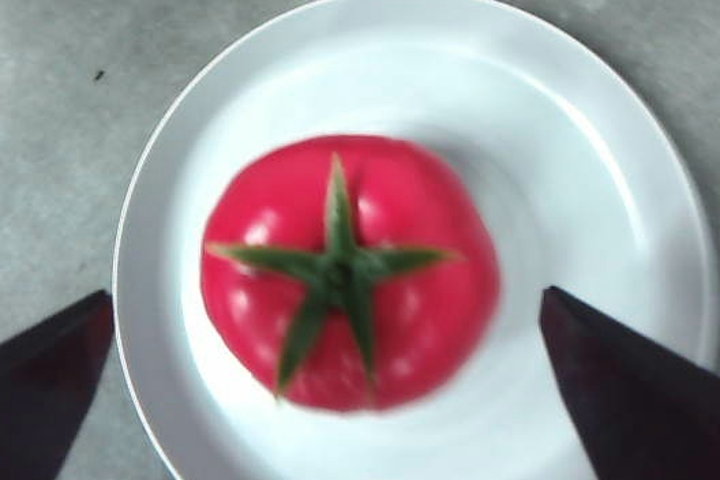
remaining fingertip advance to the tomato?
23 millimetres
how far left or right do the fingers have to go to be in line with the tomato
right: 5 millimetres
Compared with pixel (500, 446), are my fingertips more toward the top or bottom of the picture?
top
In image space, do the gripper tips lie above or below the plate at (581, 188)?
below
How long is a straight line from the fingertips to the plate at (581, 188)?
109 millimetres
